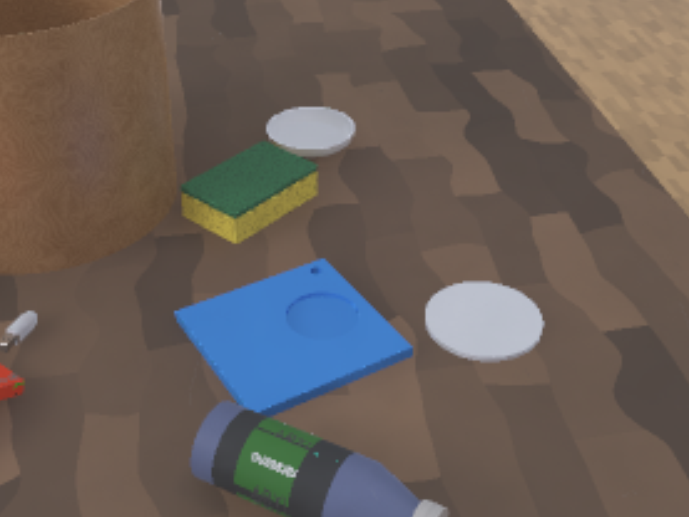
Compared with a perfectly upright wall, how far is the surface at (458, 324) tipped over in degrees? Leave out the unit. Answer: 90
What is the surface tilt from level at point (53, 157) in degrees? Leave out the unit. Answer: 90
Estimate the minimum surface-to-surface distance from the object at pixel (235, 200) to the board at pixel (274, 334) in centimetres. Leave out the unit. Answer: 6.1
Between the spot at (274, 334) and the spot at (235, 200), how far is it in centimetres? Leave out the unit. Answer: 14.6
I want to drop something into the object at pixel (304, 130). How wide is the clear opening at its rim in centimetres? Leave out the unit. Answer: 7.8
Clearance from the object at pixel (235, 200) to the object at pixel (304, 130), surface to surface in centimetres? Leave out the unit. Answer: 2.3
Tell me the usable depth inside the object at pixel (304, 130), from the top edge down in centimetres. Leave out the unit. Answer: 1.2
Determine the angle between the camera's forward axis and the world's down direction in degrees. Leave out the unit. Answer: 54
